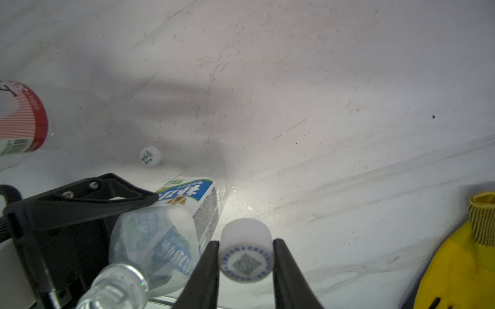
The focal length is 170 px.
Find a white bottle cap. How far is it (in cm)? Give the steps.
Location: (246, 259)
Edges: (218, 252), (273, 248)
Size in the image = sqrt((273 - 218)^2 + (252 - 248)^2) = 55 px
Physical size ≈ 2.6 cm
Depth = focal length * physical size / size in the image = 170 * 2.6 / 55 = 8.0 cm
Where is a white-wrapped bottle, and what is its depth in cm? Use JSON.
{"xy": [160, 237], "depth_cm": 12.3}
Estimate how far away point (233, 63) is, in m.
0.251
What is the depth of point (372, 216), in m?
0.260
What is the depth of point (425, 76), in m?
0.225
